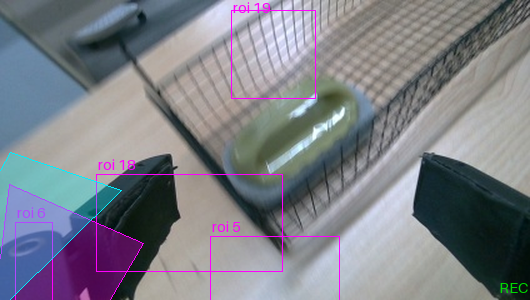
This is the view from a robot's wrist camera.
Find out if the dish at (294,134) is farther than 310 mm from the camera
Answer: nope
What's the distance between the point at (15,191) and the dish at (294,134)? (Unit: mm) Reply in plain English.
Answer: The distance of the point at (15,191) from the dish at (294,134) is about 333 mm.
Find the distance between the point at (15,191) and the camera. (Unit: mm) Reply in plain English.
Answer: The depth of the point at (15,191) is 311 mm.
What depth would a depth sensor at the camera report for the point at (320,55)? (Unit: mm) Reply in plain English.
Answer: From where the picture was taken, the point at (320,55) is about 299 mm away.
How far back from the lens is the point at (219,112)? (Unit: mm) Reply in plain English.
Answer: Relative to the camera, the point at (219,112) sits at a depth of 295 mm.
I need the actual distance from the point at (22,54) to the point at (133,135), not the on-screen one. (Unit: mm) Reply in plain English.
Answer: Going straight from the point at (22,54) to the point at (133,135) covers 1014 mm.
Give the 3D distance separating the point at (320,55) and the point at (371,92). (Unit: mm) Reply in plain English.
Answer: The 3D distance between the point at (320,55) and the point at (371,92) comes to 75 mm.
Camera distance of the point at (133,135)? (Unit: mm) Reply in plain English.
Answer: The range from the camera to the point at (133,135) is 309 mm.
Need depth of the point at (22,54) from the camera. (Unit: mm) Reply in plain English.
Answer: The camera is separated from the point at (22,54) by 956 mm.
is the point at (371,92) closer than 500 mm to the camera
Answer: yep
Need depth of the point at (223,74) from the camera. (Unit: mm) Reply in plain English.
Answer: From where the picture was taken, the point at (223,74) is about 321 mm away.
